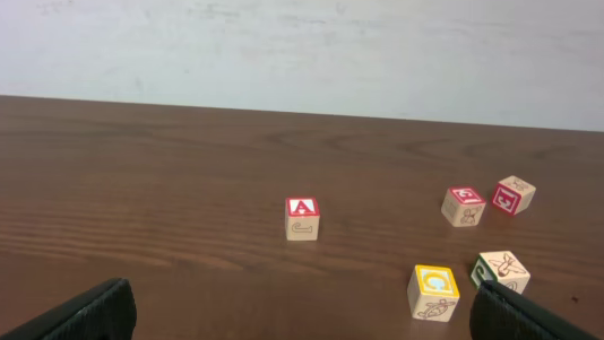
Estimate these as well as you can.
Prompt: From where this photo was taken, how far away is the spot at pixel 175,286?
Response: 30.0cm.

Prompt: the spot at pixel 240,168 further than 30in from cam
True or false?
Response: False.

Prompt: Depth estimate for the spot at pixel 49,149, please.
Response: 46.9cm.

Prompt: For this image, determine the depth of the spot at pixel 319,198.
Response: 41.8cm.

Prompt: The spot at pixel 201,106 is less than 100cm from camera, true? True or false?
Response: True.

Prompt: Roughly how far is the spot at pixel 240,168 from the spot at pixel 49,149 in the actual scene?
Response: 25.1cm.

